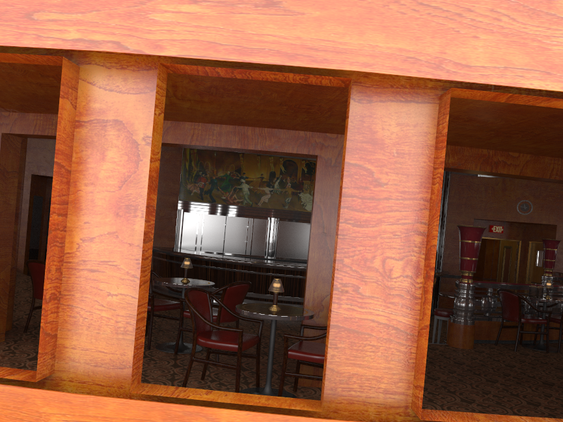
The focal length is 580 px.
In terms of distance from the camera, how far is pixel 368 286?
2.63 metres

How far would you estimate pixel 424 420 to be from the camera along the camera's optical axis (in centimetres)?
261

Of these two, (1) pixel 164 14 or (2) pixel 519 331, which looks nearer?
(1) pixel 164 14

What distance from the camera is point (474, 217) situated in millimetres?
15092

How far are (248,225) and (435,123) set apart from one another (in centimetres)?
1216

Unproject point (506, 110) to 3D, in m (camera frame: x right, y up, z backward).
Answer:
(1.42, 0.63, -3.67)

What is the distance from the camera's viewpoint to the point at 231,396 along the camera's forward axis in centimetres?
255

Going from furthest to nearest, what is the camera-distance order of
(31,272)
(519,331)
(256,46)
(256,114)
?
(519,331), (31,272), (256,114), (256,46)

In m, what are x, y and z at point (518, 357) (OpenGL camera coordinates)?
(3.00, -1.86, -7.23)

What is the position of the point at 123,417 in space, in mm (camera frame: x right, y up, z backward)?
(-670, -878, -2426)

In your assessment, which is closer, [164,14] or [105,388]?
[164,14]

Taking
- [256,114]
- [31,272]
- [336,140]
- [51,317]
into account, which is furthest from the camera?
[31,272]

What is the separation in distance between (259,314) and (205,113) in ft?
5.47

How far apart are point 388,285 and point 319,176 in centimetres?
257

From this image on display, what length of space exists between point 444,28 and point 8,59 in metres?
1.96

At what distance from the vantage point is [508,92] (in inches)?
105

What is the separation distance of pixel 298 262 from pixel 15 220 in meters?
8.87

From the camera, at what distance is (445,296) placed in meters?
8.97

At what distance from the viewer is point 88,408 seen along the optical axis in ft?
7.98

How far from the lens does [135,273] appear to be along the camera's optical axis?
266cm

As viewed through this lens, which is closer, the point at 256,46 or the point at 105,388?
the point at 256,46

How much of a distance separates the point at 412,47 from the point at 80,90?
1516 millimetres

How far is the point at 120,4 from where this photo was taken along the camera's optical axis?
2.48 meters
